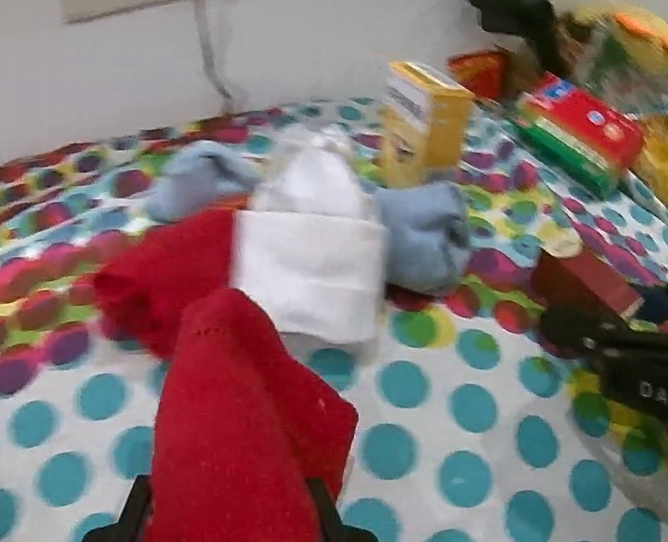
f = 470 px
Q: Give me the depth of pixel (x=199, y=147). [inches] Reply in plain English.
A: The depth at pixel (x=199, y=147) is 9.4 inches.
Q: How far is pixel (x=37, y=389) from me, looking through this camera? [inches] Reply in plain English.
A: Along the camera's viewing axis, pixel (x=37, y=389) is 7.1 inches out.
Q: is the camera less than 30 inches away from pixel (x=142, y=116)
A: yes
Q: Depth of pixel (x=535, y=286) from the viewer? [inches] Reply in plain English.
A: Looking through the camera, pixel (x=535, y=286) is about 10.1 inches away.
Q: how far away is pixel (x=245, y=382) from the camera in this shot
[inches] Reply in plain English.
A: The depth at pixel (x=245, y=382) is 3.8 inches.
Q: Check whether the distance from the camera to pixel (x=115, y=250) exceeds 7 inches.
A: yes
